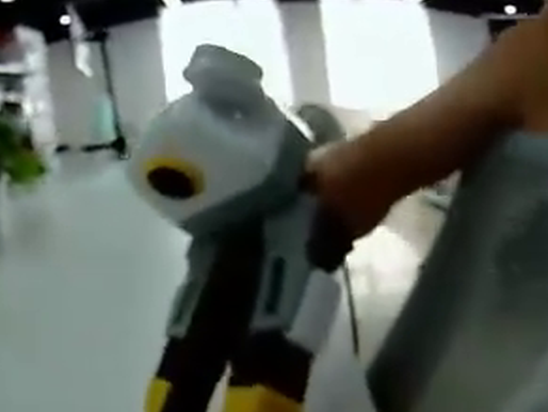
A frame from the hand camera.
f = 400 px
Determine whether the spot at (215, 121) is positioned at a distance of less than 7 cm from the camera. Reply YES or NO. NO
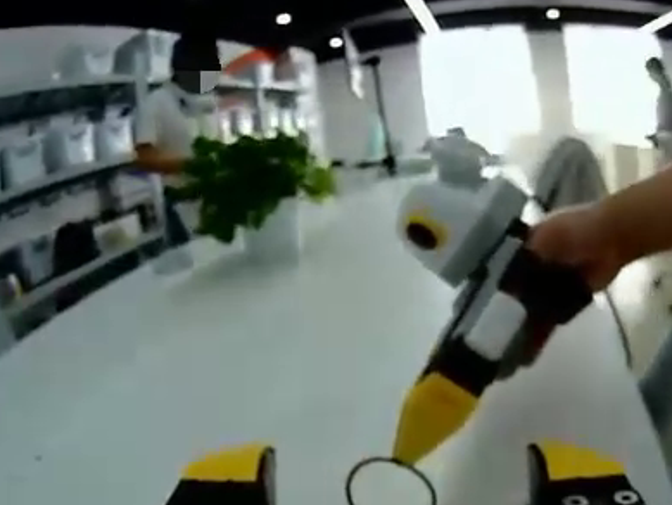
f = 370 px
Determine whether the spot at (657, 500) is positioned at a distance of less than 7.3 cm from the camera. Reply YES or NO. NO
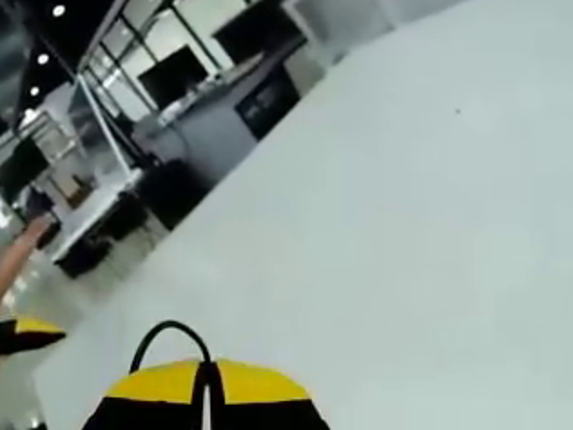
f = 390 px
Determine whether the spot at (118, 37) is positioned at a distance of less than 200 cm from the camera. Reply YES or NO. NO
